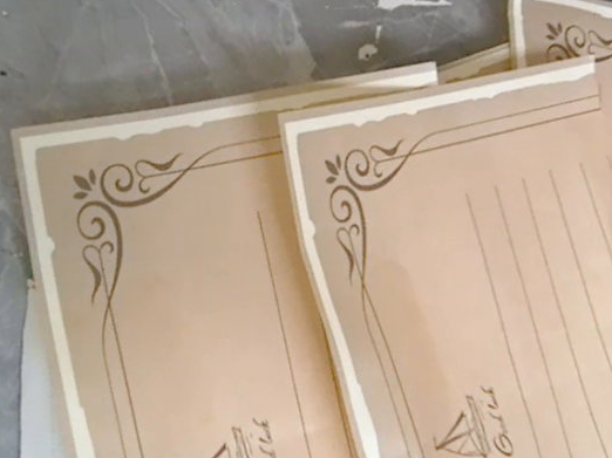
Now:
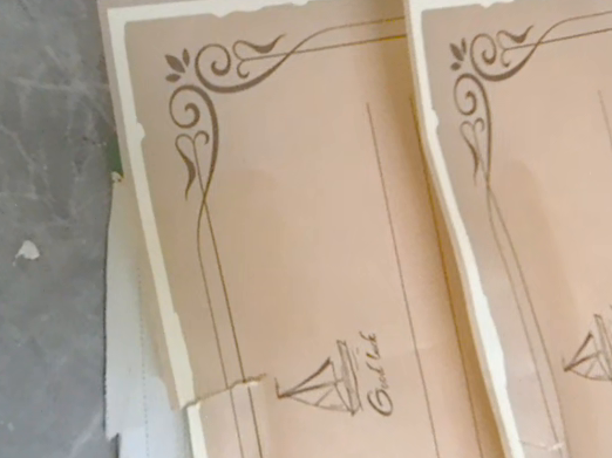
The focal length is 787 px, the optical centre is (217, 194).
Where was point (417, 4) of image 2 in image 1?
[293, 128]
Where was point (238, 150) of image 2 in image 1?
[140, 257]
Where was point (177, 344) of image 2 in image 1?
[83, 437]
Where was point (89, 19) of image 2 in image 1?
[6, 144]
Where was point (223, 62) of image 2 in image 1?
[126, 180]
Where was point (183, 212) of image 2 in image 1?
[89, 316]
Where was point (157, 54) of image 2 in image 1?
[66, 175]
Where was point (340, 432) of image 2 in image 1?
out of view
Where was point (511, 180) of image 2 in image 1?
[385, 279]
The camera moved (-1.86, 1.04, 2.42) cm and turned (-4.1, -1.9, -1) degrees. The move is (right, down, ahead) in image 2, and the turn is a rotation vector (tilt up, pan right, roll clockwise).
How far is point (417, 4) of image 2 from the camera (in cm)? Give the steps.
In image 1: (293, 128)
Lens distortion: small, but non-square pixels can throw off triangulation
Estimated depth ≈ 18.3 cm
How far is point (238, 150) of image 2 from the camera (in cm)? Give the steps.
In image 1: (140, 257)
Lens distortion: small
Corrected for the turn = (140, 257) rotated by (4.1, 1.9, 1) degrees = (166, 199)
Disparity in x = 166 - 238 = -72 px
Pixels from centre = 166 - 217 = -51 px
Depth = (focal length × move right - pixels from centre × move ahead) / disparity = (787 × (-1.86) - (-51) × 2.42) / (-72) = (-1463.82 - (-123.42)) / (-72) = -1340.4 / (-72) = 18.6 cm
